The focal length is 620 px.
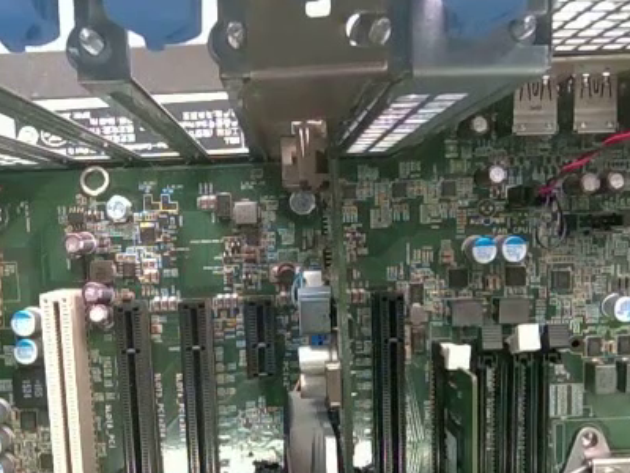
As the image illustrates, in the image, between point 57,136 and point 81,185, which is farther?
point 81,185

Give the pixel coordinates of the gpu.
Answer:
(317, 382)

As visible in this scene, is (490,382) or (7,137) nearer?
(7,137)

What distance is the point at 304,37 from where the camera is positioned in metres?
0.087

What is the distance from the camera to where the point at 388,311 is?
0.645 feet

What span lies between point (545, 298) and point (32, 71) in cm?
16.8

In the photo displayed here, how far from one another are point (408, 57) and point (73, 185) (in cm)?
13.7

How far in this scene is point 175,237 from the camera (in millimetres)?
198

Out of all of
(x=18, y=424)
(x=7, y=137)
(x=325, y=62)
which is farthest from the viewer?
(x=18, y=424)

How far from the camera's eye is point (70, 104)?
11.3 cm

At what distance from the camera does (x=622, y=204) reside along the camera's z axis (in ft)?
0.673

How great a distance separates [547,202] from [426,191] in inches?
1.53

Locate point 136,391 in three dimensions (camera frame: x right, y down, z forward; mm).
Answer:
(-58, 51, 196)

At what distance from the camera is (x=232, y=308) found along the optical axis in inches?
7.83

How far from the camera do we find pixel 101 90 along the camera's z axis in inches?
3.75

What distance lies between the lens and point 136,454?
0.642ft

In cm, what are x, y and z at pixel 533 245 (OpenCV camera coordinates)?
(7.0, 0.3, 20.4)

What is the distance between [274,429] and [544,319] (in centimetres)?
9.5
